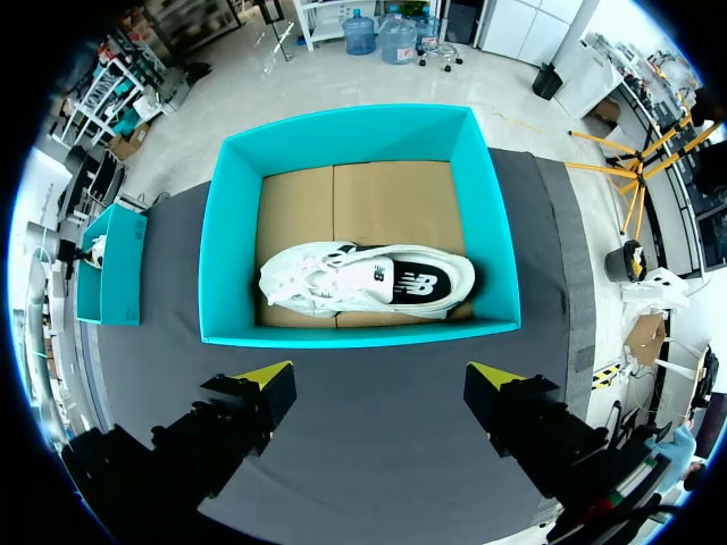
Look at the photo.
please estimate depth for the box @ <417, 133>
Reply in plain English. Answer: It's 31.1 centimeters away.
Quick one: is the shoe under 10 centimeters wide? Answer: Yes
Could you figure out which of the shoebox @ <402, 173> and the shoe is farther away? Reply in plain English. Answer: The shoebox, it's more distant.
